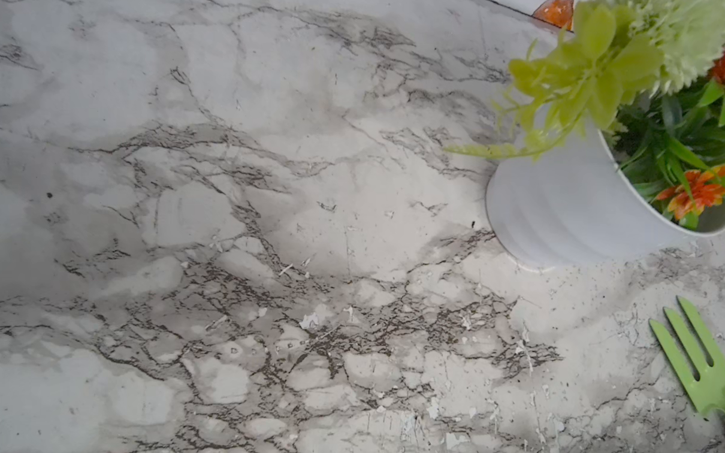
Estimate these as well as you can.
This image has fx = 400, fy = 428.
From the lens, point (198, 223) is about 24.6 cm away.
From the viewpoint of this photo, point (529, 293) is 32.9 cm away.
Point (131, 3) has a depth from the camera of 28.4 cm.
